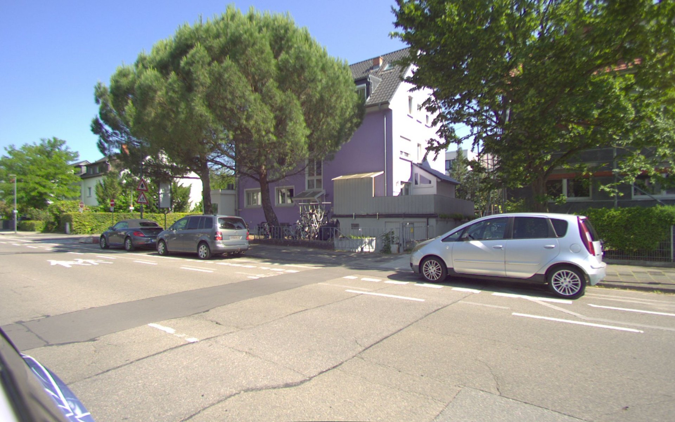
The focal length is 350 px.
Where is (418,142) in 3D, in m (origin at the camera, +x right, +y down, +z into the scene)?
(5.76, -4.38, 23.52)

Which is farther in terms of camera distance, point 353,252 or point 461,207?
point 461,207

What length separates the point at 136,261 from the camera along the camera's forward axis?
1267 centimetres

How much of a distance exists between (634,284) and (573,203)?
9.00m

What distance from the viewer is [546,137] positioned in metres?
9.62

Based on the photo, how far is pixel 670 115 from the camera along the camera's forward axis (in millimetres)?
8819

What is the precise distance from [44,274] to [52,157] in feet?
142

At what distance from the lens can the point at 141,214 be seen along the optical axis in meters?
37.2

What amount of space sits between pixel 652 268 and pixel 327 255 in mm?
9853

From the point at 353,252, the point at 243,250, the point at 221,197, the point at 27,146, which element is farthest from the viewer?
the point at 27,146

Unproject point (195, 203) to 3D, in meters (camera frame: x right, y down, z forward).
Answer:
(-16.75, -0.75, 43.08)

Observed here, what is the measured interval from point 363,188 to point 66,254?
47.8ft

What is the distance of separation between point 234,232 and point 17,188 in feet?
131

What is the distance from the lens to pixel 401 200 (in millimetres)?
18371

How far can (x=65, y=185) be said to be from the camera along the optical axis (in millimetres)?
42262

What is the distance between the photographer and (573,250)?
6.29 meters

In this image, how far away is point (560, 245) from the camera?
21.0 feet

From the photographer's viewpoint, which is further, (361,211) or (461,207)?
(461,207)

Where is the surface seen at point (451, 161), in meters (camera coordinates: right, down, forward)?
(14.32, -5.62, 42.00)

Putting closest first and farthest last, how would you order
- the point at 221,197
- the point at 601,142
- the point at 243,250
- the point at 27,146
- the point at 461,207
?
the point at 601,142 → the point at 243,250 → the point at 461,207 → the point at 221,197 → the point at 27,146

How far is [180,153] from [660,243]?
58.5ft

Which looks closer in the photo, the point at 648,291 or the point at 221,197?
the point at 648,291

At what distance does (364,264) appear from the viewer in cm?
1133
